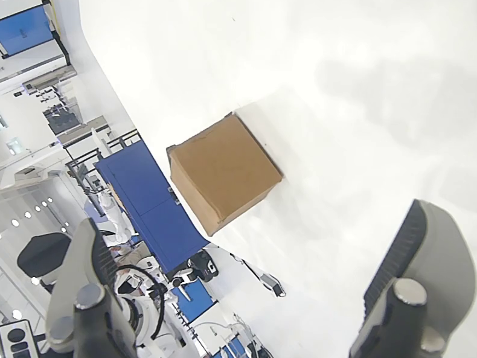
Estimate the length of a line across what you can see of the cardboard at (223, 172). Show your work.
Real size ≈ 8.8 cm
Edges: (198, 134), (247, 209)
Size in the image = √((247 − 198)² + (209 − 134)²) = 90 px
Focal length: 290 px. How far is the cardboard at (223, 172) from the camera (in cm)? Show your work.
Distance = focal length × real size / size in the image = 290 × 8.8 / 90 = 28.4 cm
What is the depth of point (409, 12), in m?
0.130
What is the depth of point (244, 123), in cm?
29.8
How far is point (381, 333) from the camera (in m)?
0.067
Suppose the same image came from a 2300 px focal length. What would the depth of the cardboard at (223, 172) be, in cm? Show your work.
Distance = focal length × real size / size in the image = 2300 × 8.8 / 90 = 224.9 cm
